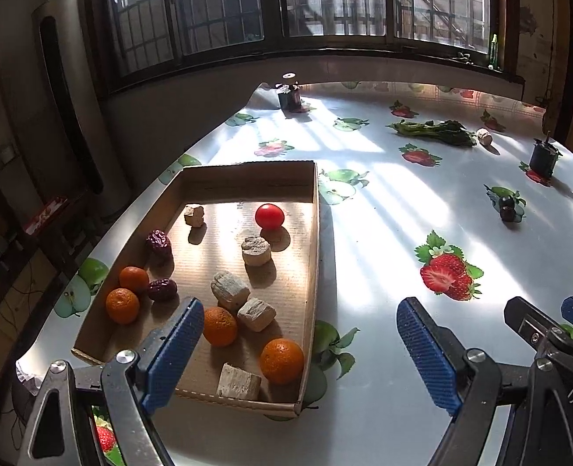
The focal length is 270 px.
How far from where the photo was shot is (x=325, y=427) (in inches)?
5.96

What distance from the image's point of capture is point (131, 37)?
1.343 meters

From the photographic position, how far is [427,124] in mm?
459

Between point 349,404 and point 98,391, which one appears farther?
point 349,404

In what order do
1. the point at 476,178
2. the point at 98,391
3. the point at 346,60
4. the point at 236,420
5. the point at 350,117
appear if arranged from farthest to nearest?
the point at 346,60, the point at 350,117, the point at 476,178, the point at 236,420, the point at 98,391

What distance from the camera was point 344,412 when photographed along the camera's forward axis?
0.518 ft

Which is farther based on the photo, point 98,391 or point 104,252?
point 104,252

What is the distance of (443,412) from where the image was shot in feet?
0.460

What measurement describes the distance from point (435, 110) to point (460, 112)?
0.072 meters

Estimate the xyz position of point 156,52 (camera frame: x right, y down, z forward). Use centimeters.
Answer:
(-93.9, -125.1, 141.8)

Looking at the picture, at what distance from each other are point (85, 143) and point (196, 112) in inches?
31.32

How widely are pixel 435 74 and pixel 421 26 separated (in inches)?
11.59

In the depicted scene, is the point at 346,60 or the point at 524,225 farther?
the point at 346,60

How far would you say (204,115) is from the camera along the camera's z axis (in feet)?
4.796

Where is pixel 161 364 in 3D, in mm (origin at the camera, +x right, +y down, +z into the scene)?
(-42, 44, 75)

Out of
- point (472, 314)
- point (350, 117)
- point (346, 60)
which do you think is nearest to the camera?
point (472, 314)

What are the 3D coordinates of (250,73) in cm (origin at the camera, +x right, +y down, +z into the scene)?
(-20.1, -84.0, 124.1)

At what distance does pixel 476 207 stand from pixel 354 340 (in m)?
0.256

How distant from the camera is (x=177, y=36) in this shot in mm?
1236

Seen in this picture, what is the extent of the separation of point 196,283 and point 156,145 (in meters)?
1.763

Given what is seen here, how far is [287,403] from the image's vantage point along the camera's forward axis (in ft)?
0.547

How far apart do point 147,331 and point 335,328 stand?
0.173 m

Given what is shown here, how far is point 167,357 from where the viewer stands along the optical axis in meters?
0.080
